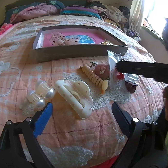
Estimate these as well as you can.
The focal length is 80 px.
Q: Camera-wise, the pearl clip at (40, 94) or the pink puff at (102, 71), which is closer?
A: the pearl clip
Q: Range to the box at (79, 52)? (Unit: millimetres)
A: 193 mm
Q: Pixel (135, 42) — depth? (Unit: millimetres)
A: 444 mm
Q: Please compute the straight-line distance between the pink puff at (102, 71) and the box at (79, 52). (Unit: millimetres)
A: 77 mm
Q: Pixel (129, 75) or pixel (103, 134), which one's closer?
A: pixel (103, 134)
Q: distance from the cloud clip at (74, 95) to the pearl clip at (40, 94)? (Unit: millimetres)
A: 53 mm
Q: What's the distance between pixel (66, 48) and the bed at (17, 77)? (Unit: millimetres)
A: 135 mm
Q: Camera-to-bed at (17, 77) range? (Unit: millimetres)
A: 135 mm
